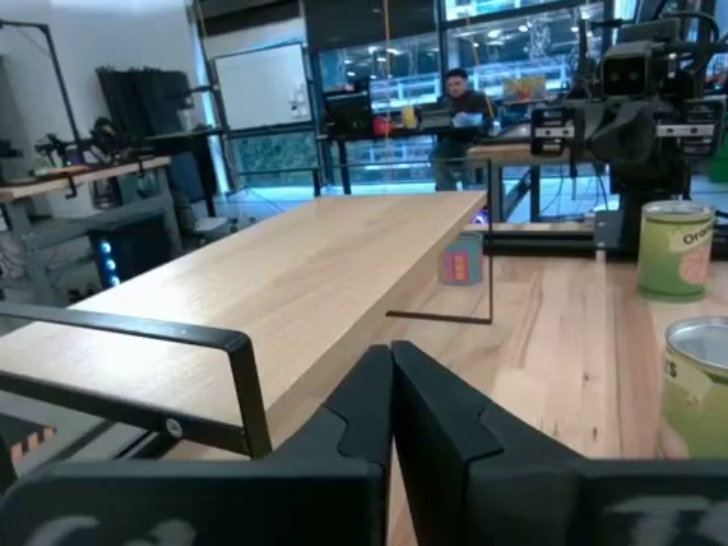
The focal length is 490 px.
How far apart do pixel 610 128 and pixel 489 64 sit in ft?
12.609

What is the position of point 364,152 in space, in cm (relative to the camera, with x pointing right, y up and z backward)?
(0.0, 104.1, -426.8)

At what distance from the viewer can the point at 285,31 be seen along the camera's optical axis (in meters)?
4.526

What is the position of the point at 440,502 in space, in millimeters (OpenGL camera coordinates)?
(11, -33, -70)

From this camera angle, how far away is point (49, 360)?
231 mm

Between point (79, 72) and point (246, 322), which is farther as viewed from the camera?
point (79, 72)

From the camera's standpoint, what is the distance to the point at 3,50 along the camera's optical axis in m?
3.678

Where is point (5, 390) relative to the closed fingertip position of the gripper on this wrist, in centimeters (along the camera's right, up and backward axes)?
(-18.3, -3.8, -12.4)

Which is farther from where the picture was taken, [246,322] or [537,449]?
[246,322]

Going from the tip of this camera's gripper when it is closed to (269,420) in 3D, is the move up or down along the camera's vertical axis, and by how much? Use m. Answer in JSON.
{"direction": "down", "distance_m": 0.032}

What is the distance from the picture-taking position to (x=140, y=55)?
4.343m

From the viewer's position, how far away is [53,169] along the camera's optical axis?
10.140 feet

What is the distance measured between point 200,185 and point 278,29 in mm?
1643

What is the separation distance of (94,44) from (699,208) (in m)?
4.734

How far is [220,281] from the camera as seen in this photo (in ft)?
1.041

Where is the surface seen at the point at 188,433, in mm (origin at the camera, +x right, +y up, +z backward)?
(-65, -60, -179)

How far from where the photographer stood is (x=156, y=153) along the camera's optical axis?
142.89 inches

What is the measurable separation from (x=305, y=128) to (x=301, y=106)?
0.194m

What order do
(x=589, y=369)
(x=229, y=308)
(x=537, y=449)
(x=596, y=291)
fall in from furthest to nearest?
(x=596, y=291) → (x=589, y=369) → (x=229, y=308) → (x=537, y=449)

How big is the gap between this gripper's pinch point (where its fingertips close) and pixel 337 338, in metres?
0.115

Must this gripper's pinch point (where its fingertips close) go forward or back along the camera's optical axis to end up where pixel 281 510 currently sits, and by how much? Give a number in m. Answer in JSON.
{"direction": "back", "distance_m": 0.074}

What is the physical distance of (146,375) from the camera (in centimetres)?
20.8

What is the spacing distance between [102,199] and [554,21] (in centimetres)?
362.1

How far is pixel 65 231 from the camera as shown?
9.376 feet

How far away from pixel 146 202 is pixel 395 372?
3.667m

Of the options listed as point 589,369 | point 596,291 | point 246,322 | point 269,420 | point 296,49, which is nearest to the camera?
point 269,420

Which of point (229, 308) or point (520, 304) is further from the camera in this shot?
point (520, 304)
